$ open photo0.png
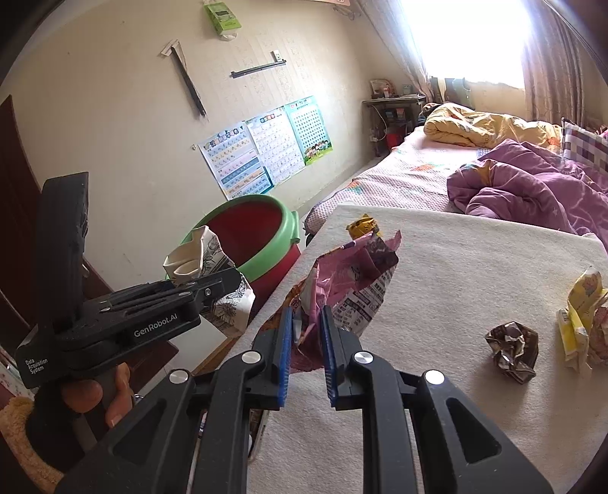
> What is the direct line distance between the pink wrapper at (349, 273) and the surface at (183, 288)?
4.0 in
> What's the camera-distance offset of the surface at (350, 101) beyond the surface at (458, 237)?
69.1 in
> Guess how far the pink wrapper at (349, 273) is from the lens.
5.5 in
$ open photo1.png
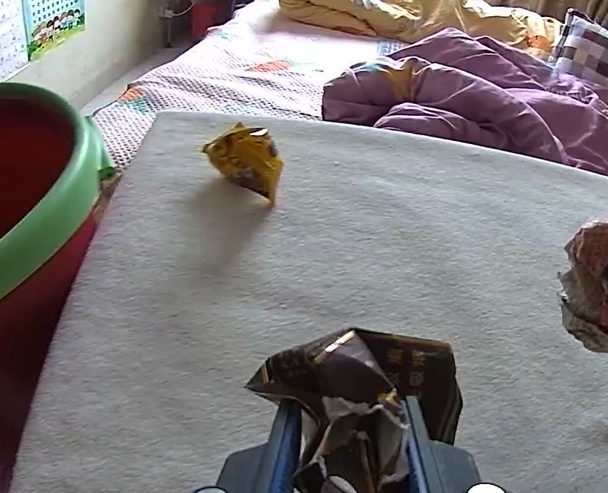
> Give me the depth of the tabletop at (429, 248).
11.4 in
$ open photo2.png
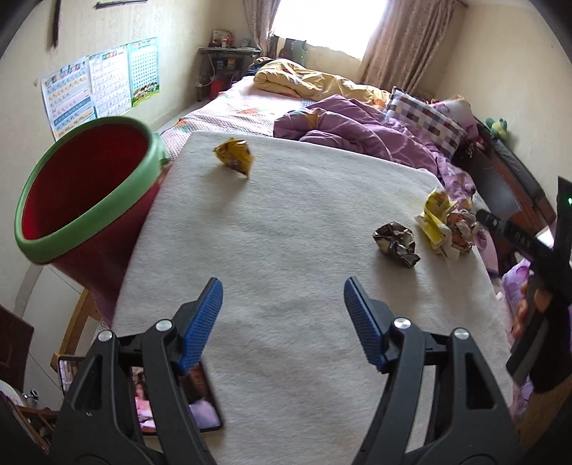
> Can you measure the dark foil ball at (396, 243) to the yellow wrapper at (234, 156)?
8.7 in
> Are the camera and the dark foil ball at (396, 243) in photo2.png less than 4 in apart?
no
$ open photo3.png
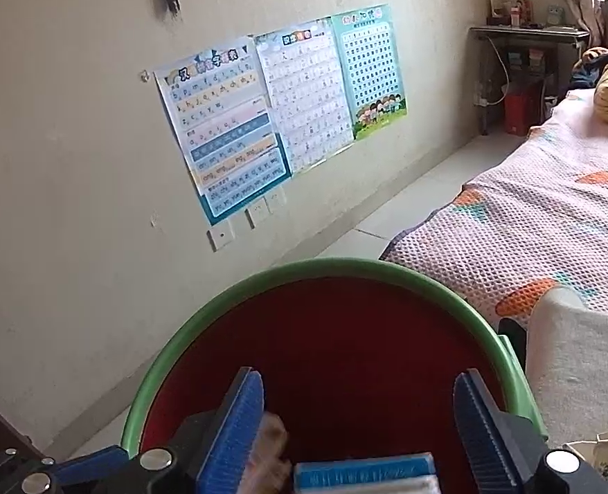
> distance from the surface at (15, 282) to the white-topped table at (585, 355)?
51.7 in
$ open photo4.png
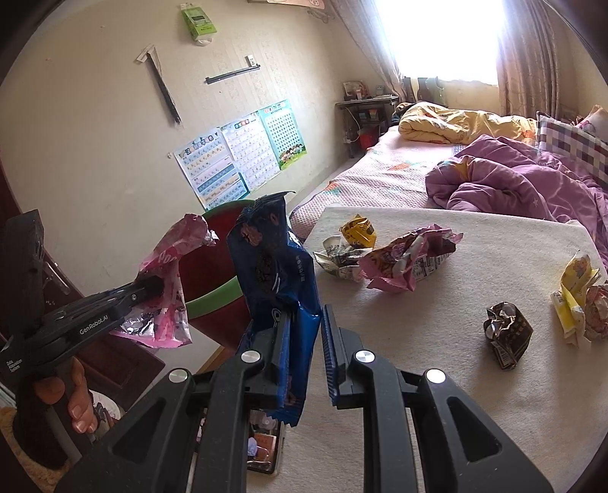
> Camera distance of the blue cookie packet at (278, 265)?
4.4 in
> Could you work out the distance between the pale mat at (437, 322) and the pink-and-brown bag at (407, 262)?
3.0 in
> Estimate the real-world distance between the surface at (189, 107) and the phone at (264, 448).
64.8 in
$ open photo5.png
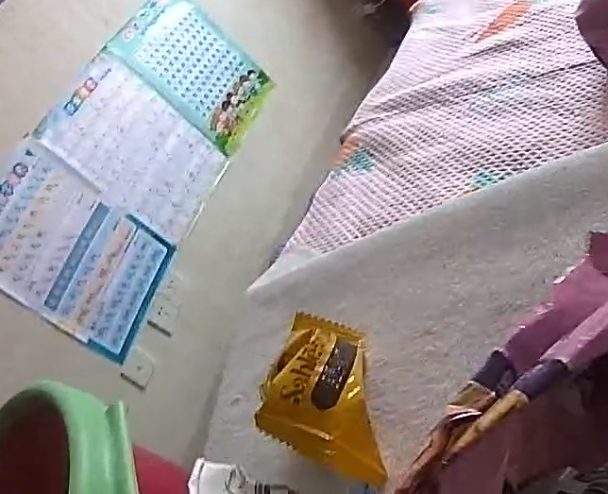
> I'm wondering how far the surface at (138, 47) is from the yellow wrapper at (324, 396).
69.7 in
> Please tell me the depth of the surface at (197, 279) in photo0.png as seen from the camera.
5.8 in
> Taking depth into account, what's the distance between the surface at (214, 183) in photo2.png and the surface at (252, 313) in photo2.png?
6.6 in
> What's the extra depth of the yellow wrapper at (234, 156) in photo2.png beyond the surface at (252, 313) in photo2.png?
3.5 in
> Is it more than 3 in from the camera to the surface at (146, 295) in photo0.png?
yes
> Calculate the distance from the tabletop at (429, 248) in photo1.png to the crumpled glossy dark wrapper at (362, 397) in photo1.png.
8.0 in
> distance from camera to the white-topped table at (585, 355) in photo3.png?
9.4 in
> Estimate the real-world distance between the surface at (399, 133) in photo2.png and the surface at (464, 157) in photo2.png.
32.6 in
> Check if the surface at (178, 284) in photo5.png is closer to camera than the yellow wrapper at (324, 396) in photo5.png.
no
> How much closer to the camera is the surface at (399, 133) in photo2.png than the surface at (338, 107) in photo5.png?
52.4 in
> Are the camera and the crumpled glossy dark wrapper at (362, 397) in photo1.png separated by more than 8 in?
no
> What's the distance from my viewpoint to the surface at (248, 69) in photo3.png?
54.2 in
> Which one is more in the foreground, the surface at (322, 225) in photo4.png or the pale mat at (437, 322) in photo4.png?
the pale mat at (437, 322) in photo4.png
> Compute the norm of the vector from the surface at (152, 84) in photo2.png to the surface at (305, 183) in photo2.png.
78.2 in
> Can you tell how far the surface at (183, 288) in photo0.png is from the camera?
5.0 in
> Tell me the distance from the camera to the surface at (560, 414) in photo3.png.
8.3 in
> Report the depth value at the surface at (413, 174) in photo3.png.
85.0 in
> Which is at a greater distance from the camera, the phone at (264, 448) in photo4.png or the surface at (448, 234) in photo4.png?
the surface at (448, 234) in photo4.png
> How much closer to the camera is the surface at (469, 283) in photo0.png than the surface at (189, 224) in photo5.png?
60.3 in
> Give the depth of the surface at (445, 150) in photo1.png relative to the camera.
15.1 in
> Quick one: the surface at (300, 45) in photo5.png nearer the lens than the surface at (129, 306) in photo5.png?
no
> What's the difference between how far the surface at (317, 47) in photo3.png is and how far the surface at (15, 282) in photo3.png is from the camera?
19.5 in
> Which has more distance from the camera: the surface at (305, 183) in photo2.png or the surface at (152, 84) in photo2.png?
the surface at (152, 84) in photo2.png
